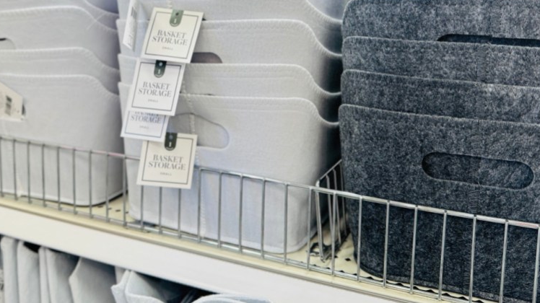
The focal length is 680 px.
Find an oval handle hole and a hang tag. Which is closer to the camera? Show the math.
Oval handle hole: at (478, 171), depth: about 53.1 cm
Hang tag: at (131, 22), depth: about 63.1 cm
Comparison: 53.1 < 63.1
Closer to the camera: oval handle hole
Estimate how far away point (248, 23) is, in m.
0.60
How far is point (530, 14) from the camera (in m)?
0.51
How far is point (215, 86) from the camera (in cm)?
61.5
